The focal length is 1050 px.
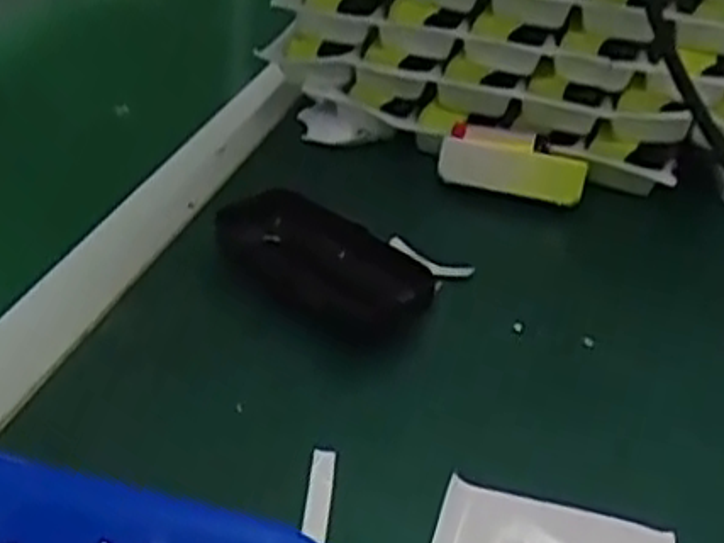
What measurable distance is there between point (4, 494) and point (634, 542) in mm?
214

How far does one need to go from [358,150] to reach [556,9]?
13.9 cm

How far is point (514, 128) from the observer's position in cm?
60.8

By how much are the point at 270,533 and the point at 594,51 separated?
361 millimetres

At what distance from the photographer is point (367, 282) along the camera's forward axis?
0.485 metres

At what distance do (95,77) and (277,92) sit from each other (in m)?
0.549

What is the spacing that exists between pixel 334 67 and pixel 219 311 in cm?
20.9

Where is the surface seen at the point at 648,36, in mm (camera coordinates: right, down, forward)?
(152, -125, 558)

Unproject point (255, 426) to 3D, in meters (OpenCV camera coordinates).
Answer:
(-0.047, 0.068, 0.464)

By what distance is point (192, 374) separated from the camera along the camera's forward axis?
0.462 m

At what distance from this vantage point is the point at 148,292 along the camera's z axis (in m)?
0.468

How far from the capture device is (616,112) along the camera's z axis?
58.3cm

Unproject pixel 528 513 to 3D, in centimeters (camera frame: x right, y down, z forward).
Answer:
(5.9, 8.6, 37.8)

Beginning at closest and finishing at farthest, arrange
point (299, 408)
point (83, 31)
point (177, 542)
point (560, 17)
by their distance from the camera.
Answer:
point (177, 542)
point (299, 408)
point (560, 17)
point (83, 31)

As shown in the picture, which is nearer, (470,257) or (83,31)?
(470,257)

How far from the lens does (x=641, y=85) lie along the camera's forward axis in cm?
57.0

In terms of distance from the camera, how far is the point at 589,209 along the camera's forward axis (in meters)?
0.591

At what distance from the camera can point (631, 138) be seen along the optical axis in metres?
0.588

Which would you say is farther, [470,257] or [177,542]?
[470,257]

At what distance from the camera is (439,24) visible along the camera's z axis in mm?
585

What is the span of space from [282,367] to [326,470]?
3.22 inches

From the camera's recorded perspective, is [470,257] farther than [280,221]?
Yes

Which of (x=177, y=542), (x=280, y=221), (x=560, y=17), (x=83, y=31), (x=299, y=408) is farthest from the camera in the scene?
(x=83, y=31)
